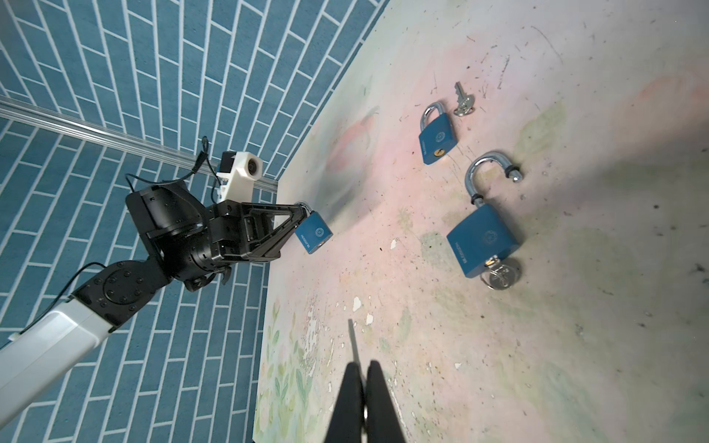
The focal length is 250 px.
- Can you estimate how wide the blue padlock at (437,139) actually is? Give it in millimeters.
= 37
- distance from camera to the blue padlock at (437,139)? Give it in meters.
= 0.256
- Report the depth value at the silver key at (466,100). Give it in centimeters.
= 24.9
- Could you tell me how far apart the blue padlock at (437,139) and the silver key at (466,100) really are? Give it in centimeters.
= 4.4
